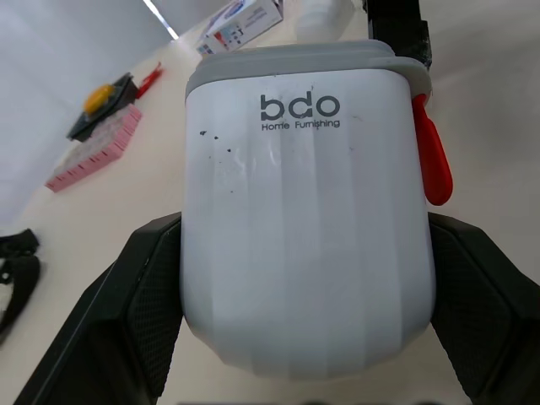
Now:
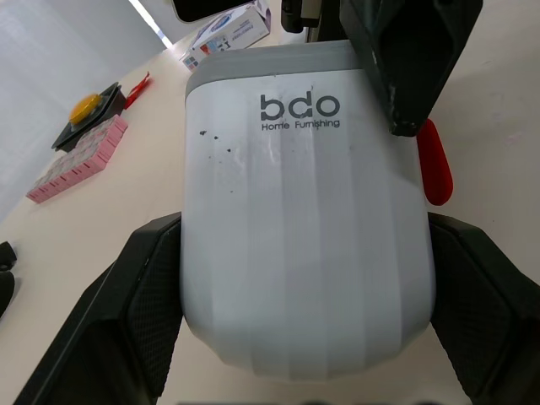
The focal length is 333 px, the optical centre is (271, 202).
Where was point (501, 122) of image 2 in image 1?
[522, 98]
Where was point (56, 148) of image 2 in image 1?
[71, 138]
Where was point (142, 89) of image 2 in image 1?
[154, 78]
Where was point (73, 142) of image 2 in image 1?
[88, 132]
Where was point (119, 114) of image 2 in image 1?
[133, 103]
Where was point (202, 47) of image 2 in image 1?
[215, 34]
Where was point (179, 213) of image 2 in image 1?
on the gripper
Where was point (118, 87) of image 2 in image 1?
[130, 77]
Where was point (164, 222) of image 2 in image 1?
on the gripper
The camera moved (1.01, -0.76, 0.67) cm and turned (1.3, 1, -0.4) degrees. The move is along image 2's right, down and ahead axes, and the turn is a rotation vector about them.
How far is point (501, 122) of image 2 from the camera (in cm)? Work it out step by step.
Same point in image 1: (522, 98)
Lens distortion: small
Corrected for the turn = (522, 98) rotated by (-1.3, -1, 0.4) degrees = (512, 109)
Disparity in y = 109 - 122 = -13 px
Pixels from centre = 109 - 202 = -93 px
Depth = (focal length * move down - pixels from centre * move ahead) / disparity = (333 * (-0.76) - (-93) * 0.67) / (-13) = (-253.08 - (-62.31)) / (-13) = -190.77 / (-13) = 14.7 cm
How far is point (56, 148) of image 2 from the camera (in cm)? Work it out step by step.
Same point in image 1: (71, 138)
Lens distortion: small
Corrected for the turn = (71, 138) rotated by (-1.3, -1, 0.4) degrees = (64, 144)
Disparity in x = 64 - 56 = 8 px, too small to triangulate
Depth ~ 52.5 cm
